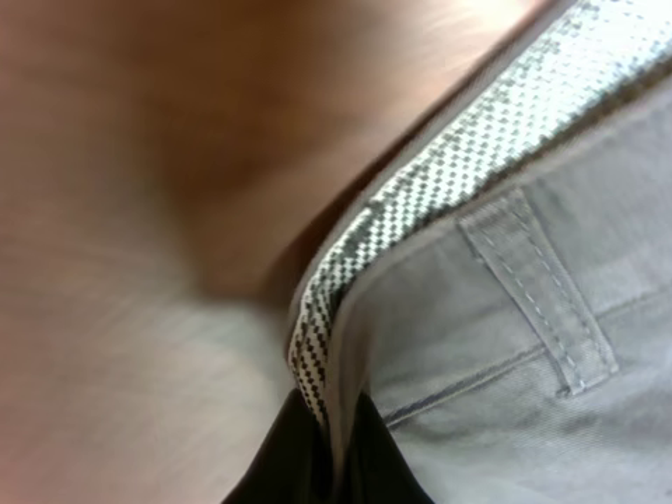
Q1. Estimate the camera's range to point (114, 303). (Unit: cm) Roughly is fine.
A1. 9 cm

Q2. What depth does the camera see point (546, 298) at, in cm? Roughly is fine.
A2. 9 cm

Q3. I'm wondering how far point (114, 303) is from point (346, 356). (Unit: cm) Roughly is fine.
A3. 5 cm

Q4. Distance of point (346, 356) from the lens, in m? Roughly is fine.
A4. 0.09 m

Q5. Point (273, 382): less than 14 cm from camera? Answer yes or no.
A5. Yes

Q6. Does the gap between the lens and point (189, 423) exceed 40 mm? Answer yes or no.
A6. Yes

